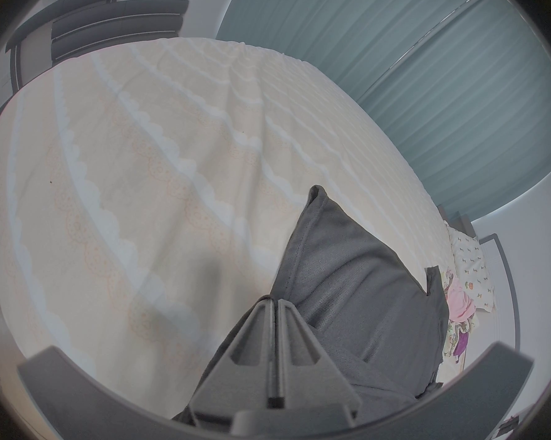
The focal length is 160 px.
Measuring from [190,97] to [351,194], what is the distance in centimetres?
27.6

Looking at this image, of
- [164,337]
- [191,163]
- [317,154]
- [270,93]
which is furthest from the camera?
[270,93]

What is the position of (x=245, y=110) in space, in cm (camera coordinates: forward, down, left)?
(19.8, -15.6, 4.2)

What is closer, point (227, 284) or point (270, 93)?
point (227, 284)

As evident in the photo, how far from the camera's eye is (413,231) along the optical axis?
36.1 centimetres

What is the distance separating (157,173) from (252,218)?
90mm

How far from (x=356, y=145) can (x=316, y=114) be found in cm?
13.5

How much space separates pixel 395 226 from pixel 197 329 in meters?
0.376

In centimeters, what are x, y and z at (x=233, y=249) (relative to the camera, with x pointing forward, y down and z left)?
(11.9, 2.3, 3.2)

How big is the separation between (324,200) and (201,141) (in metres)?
0.145

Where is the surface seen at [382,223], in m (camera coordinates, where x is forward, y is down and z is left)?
(0.266, 0.006, -0.200)

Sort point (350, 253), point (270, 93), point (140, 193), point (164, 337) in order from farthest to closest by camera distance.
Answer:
point (270, 93)
point (350, 253)
point (140, 193)
point (164, 337)

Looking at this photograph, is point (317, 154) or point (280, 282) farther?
point (317, 154)

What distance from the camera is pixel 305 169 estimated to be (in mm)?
207

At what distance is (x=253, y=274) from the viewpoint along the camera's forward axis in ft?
0.398

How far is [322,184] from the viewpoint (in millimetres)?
213

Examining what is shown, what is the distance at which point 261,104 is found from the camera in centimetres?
21.0

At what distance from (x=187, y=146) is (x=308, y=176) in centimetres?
14.6

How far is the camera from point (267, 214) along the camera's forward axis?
0.150 m

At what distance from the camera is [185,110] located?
0.494 feet

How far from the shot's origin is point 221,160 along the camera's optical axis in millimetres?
146

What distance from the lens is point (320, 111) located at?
35.9 centimetres

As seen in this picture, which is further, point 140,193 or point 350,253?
point 350,253
